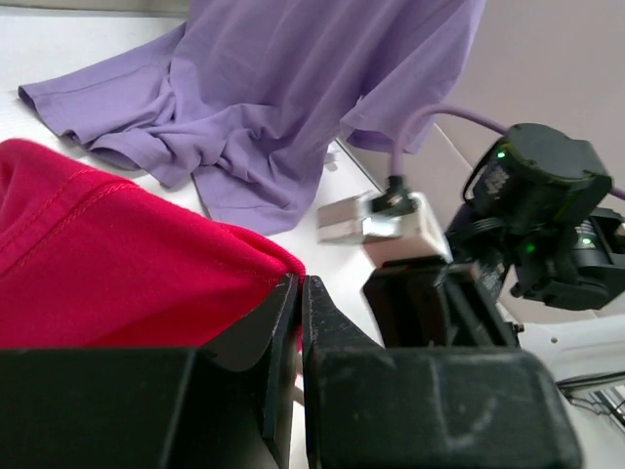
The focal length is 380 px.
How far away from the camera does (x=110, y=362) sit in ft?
0.110

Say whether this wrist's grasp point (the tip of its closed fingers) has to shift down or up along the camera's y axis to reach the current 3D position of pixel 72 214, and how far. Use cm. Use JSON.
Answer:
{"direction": "up", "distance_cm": 2.6}

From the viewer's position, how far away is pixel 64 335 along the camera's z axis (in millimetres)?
145

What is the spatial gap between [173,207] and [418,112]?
377 millimetres

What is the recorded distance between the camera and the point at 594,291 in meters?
0.277

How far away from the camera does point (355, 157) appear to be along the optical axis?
0.796m

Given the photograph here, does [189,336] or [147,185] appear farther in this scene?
[147,185]

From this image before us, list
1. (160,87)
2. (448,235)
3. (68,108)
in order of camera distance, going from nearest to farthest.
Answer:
(448,235) < (68,108) < (160,87)

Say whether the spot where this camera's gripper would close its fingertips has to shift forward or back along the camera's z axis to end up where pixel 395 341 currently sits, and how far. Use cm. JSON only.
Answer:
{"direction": "forward", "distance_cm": 10.2}

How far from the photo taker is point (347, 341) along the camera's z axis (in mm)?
82

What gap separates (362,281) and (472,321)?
0.356m

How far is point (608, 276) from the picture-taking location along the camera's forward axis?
0.277 meters

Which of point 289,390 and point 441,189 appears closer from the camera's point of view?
point 289,390

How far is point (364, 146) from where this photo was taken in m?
0.568

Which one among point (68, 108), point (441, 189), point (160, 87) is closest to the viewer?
point (68, 108)

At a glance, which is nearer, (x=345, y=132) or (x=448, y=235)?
(x=448, y=235)

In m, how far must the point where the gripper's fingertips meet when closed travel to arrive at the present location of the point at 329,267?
0.419

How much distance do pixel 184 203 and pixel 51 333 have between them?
0.353m

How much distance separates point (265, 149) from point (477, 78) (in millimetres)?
371

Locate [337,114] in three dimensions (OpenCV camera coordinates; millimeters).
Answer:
(32, -179, 545)

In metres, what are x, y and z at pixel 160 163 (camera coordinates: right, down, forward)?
(-0.194, -0.096, 0.477)

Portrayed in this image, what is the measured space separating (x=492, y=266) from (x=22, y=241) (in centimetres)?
26.8

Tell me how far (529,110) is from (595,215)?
387mm

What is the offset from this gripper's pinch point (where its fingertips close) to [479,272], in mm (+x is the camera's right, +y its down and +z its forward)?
(106, 3, 84)

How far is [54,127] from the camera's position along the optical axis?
430mm

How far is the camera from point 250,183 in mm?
552

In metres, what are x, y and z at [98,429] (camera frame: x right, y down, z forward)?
(-0.017, 0.015, 0.030)
